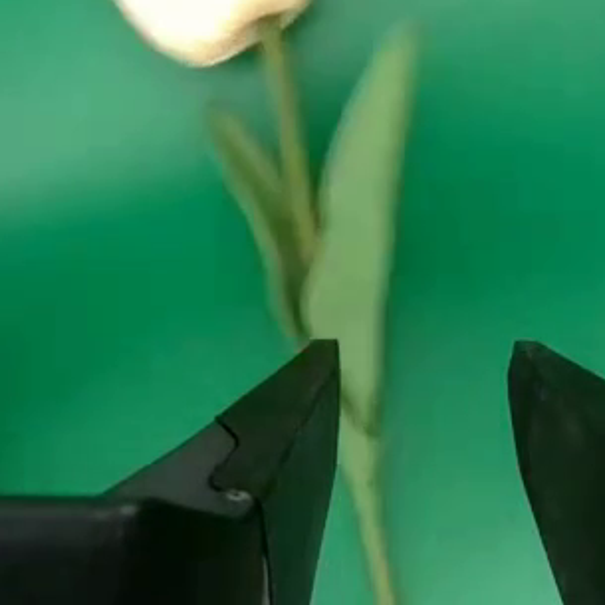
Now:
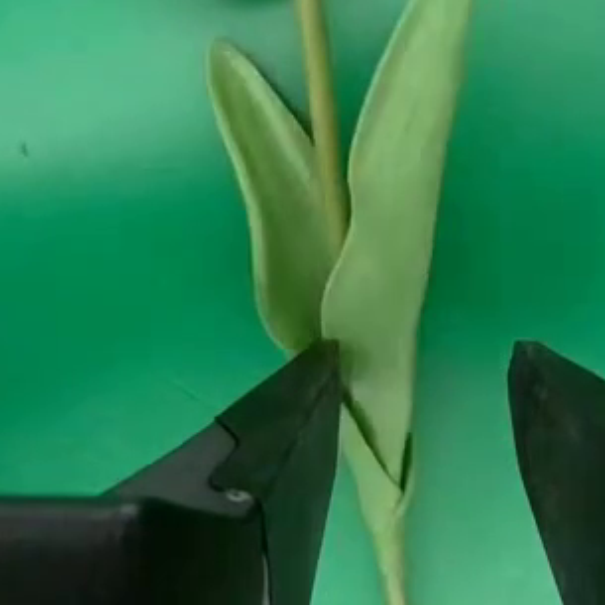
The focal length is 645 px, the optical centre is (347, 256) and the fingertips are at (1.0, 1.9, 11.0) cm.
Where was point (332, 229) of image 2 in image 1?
[308, 239]
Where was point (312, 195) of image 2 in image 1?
[294, 215]
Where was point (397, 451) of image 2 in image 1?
[367, 405]
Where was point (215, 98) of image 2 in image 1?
[211, 147]
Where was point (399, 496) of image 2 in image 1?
[372, 447]
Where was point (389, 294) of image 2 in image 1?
[358, 293]
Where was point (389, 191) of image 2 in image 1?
[349, 222]
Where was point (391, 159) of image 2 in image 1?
[349, 199]
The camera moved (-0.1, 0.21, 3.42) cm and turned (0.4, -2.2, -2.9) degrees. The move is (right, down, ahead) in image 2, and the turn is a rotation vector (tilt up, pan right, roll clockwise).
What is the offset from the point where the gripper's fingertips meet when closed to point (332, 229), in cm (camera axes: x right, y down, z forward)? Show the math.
Match in image 1: (308, 239)
Lens distortion: small, but the parallax is too slight for a reliable depth
Depth by eye ≈ 11.9 cm
Right of the camera = (x - centre x) · depth / focal length = (332 - 347) · 11.9 / 645 = -0.3 cm
Down from the camera = (y - centre y) · depth / focal length = (229 - 256) · 11.9 / 645 = -0.5 cm
Offset = (right, down, depth) - fingertips = (-0.3, -0.5, 11.9) - (1.0, 1.9, 11.0) = (-1.3, -2.4, 0.9) cm
Is that point where the fingertips would close? no
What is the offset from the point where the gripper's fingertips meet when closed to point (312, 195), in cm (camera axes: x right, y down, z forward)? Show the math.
Match in image 1: (294, 215)
Lens distortion: small
Without the rotation = (294, 215) rotated by (-0.4, 2.2, 2.9) degrees = (321, 218)
Shift in y = 218 - 195 = 23 px
Pixels from centre = 218 - 256 = -38 px
Depth = (focal length · move down - pixels from centre · move ahead) / shift = (645 · 0.21 - (-38) · 3.42) / 23 = (135.45 - (-129.96)) / 23 = 265.41 / 23 = 11.5 cm
Right of the camera = (x - centre x) · depth / focal length = (312 - 347) · 11.5 / 645 = -0.6 cm
Down from the camera = (y - centre y) · depth / focal length = (195 - 256) · 11.5 / 645 = -1.1 cm
Offset = (right, down, depth) - fingertips = (-0.6, -1.1, 11.5) - (1.0, 1.9, 11.0) = (-1.6, -3.0, 0.5) cm
Is that point where the fingertips would close? no
